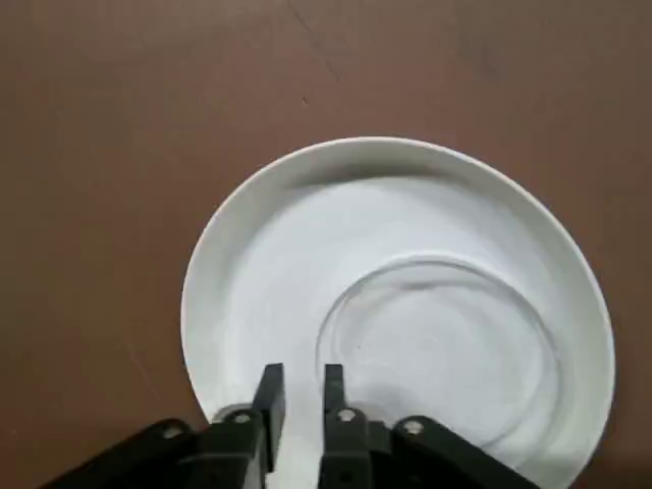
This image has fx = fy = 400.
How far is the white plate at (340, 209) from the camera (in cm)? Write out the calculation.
True size ≈ 18.1 cm
Edge pixels: (181, 313), (607, 313)
Apparent size = 607 − 181 = 426 px
Distance from the camera = focal length × true size ÷ apparent size = 400 × 18.1 ÷ 426 = 17.0 cm
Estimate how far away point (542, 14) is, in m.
0.148
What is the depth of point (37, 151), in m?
0.229
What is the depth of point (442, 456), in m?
0.091
